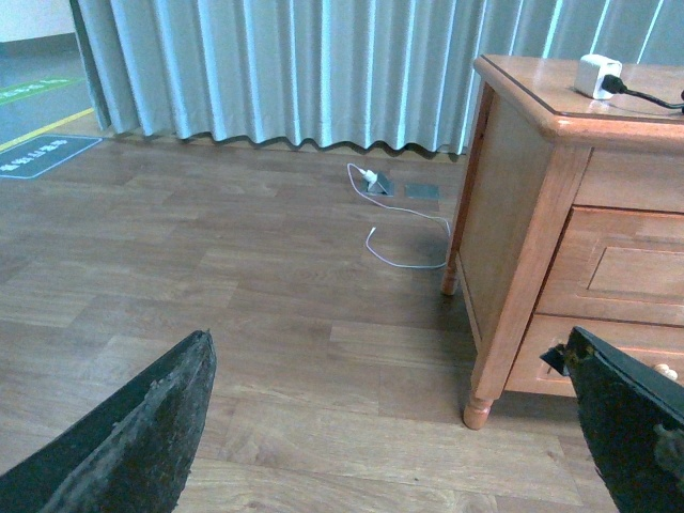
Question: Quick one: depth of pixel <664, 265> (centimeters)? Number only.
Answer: 48.2

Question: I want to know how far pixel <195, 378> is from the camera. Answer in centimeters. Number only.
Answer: 9.0

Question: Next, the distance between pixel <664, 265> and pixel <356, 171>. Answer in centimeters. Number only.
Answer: 121.4

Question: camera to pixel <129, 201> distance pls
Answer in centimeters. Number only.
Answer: 132.8

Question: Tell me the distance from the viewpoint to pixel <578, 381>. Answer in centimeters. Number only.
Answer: 9.3

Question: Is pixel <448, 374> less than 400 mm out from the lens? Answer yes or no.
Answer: No.

